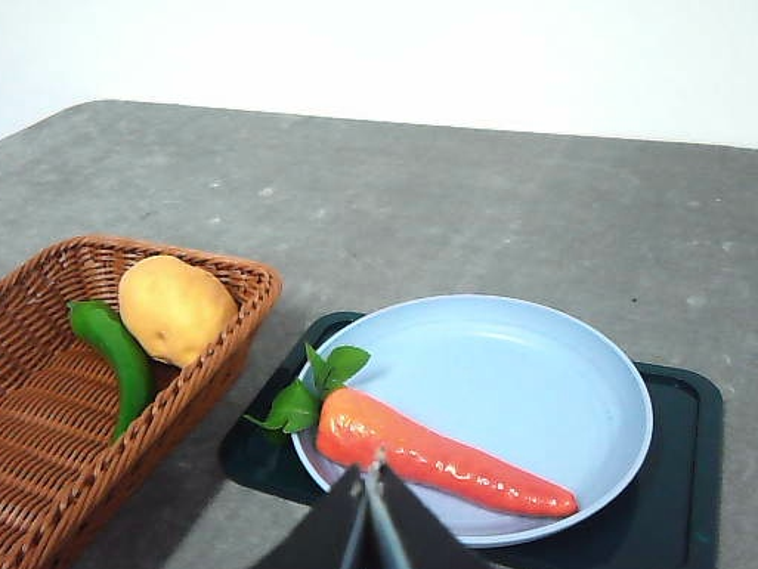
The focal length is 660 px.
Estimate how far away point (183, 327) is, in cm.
40.2
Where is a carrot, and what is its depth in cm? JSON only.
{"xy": [361, 424], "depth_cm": 34.3}
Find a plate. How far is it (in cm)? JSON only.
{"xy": [511, 377], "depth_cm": 40.9}
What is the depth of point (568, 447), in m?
0.363
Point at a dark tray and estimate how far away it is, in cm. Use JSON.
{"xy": [646, 550], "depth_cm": 31.5}
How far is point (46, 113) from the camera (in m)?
1.013
